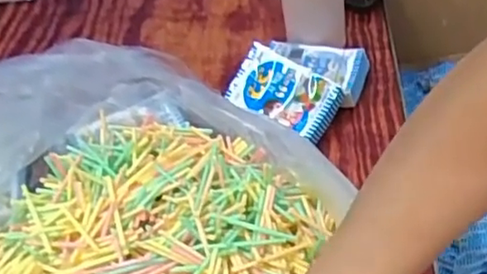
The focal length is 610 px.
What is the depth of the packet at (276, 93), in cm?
61.6
